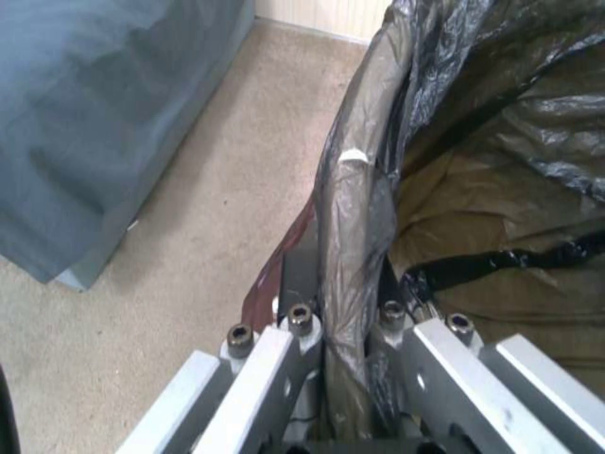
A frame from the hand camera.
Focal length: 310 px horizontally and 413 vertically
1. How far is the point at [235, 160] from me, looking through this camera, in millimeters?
The point at [235, 160] sits about 658 millimeters away.
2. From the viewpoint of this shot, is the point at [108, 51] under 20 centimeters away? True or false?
false
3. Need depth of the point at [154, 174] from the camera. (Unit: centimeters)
It's about 60.3 centimeters away.
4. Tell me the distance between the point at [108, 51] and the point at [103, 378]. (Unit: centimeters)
Approximately 35.2 centimeters.
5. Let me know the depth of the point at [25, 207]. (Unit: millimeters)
Roughly 309 millimeters from the viewpoint.
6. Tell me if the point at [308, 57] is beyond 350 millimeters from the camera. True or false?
true
